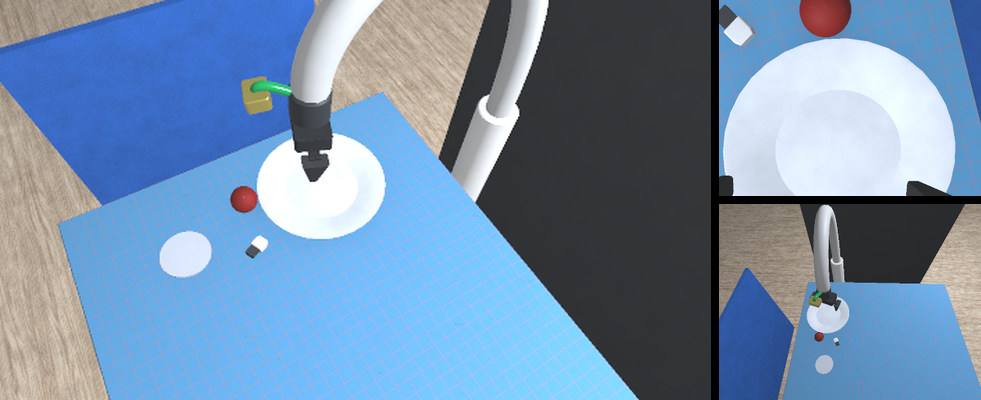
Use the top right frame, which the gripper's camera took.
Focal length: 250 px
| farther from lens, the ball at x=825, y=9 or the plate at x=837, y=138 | the plate |
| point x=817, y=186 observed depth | 275 millimeters |
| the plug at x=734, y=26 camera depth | 238 millimeters |
